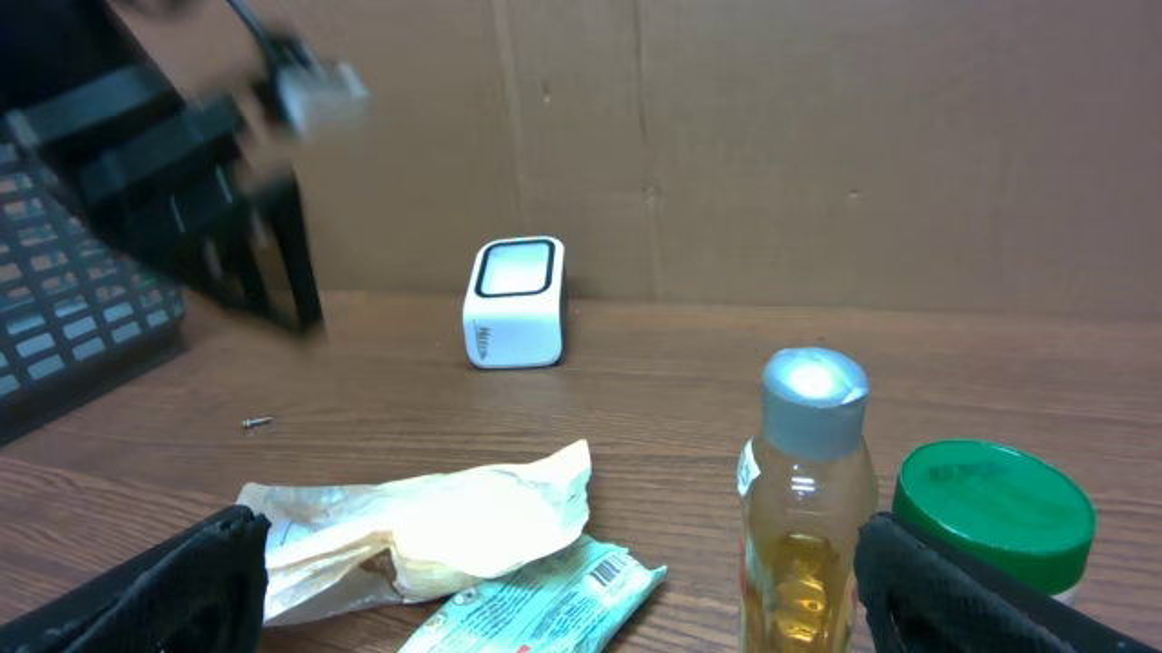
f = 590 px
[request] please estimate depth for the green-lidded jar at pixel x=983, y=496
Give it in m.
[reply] 0.231 meters
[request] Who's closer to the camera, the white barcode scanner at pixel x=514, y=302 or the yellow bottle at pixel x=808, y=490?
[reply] The yellow bottle
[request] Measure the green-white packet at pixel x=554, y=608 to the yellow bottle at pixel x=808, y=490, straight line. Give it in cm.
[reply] 15.1 centimeters
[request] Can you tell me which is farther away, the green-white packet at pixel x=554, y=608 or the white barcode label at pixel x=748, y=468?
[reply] The green-white packet
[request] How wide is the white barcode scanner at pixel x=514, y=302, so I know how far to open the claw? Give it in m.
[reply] 0.092 meters
